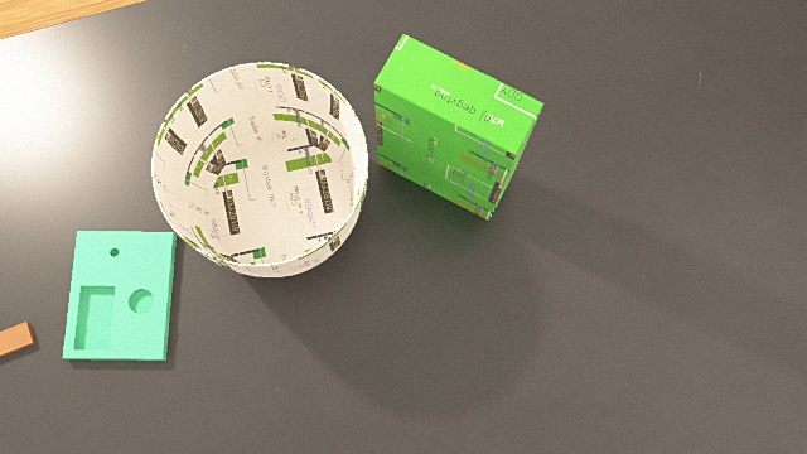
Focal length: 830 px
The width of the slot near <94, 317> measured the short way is 0.024 m.
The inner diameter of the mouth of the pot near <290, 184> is 0.131 m.
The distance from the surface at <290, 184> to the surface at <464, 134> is 0.177 m.
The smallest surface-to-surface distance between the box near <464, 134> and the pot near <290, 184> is 0.012 m.
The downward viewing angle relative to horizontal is 75 deg.
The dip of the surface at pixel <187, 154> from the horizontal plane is 82 deg.
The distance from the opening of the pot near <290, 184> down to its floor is 0.096 m.
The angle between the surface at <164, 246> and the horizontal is 1 deg.
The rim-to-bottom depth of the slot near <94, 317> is 0.007 m.
